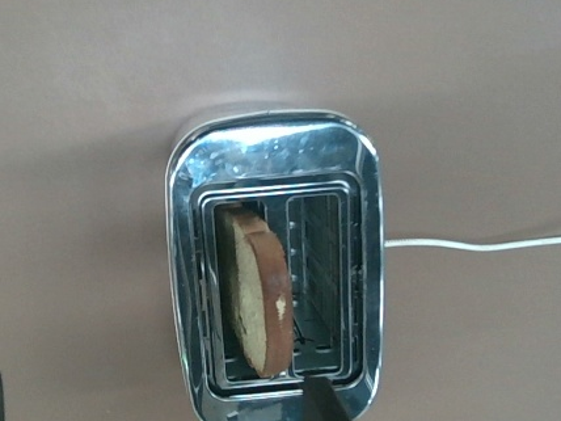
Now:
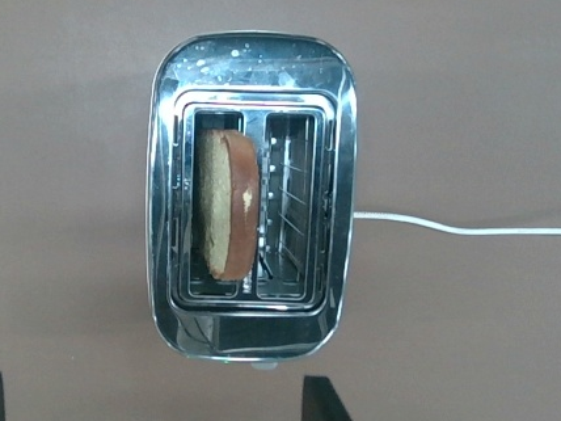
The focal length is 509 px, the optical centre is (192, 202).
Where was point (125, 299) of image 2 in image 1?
[153, 351]
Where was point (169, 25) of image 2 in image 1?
[166, 74]
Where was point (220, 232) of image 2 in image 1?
[254, 328]
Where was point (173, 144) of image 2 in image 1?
[194, 238]
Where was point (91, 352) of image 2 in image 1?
[125, 404]
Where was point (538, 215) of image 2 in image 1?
out of view
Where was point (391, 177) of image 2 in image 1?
[409, 202]
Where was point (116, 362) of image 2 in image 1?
[151, 411]
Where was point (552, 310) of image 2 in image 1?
out of view
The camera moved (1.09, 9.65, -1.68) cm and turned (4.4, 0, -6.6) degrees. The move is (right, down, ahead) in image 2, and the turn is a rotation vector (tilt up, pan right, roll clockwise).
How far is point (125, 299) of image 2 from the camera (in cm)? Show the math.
Match in image 1: (153, 351)
Lens distortion: small
With the camera's turn undone = (153, 351) rotated by (-4.4, 0, 6.6) degrees = (132, 389)
Disparity in y = 389 - 299 = 90 px
Pixels from centre = 389 - 202 = 187 px
Depth = (focal length · move down - pixels from centre · move ahead) / disparity = (509 · 9.65 - 187 · (-1.68)) / 90 = (4911.85 - (-314.16)) / 90 = 5226.01 / 90 = 58.1 cm
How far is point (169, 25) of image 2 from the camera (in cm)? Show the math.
Match in image 1: (166, 74)
Lens distortion: small
With the camera's turn undone = (166, 74) rotated by (-4.4, 0, 6.6) degrees = (179, 113)
Disparity in y = 113 - 25 = 88 px
Pixels from centre = 113 - 202 = -89 px
Depth = (focal length · move down - pixels from centre · move ahead) / disparity = (509 · 9.65 - (-89) · (-1.68)) / 88 = (4911.85 - 149.52) / 88 = 4762.33 / 88 = 54.1 cm
